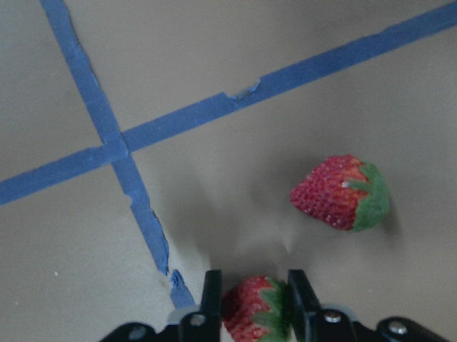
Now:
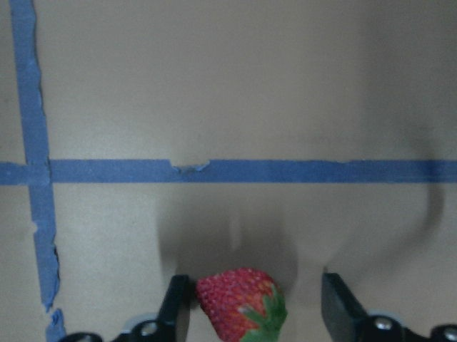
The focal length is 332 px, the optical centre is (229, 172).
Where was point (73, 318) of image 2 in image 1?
[192, 274]
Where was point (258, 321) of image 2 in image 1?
[366, 188]
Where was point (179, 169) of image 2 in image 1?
[236, 97]
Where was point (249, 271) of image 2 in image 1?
[336, 155]
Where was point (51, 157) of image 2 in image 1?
[122, 129]
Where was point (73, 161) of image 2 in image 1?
[142, 125]
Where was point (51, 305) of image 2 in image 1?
[167, 268]
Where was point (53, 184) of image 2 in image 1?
[132, 153]
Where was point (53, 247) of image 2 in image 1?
[152, 212]
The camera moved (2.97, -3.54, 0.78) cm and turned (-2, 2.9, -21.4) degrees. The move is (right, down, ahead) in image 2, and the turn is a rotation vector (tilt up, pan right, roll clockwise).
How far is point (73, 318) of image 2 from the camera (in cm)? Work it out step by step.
Match in image 1: (192, 274)
Lens distortion: small
Without the rotation = (192, 274) rotated by (2, -2.9, 21.4) degrees = (143, 239)
Parallax in y = 239 - 318 = -79 px
Pixels from centre = 239 - 172 = 67 px
Depth = (focal length * move down - pixels from centre * move ahead) / parallax = (332 * (-3.54) - 67 * 0.78) / (-79) = (-1175.28 - 52.26) / (-79) = -1227.54 / (-79) = 15.5 cm
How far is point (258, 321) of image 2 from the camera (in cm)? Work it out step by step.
Match in image 1: (366, 188)
Lens distortion: small
Without the rotation = (366, 188) rotated by (2, -2.9, 21.4) degrees = (334, 221)
Parallax in y = 221 - 321 = -100 px
Pixels from centre = 221 - 172 = 49 px
Depth = (focal length * move down - pixels from centre * move ahead) / parallax = (332 * (-3.54) - 49 * 0.78) / (-100) = (-1175.28 - 38.22) / (-100) = -1213.5 / (-100) = 12.1 cm
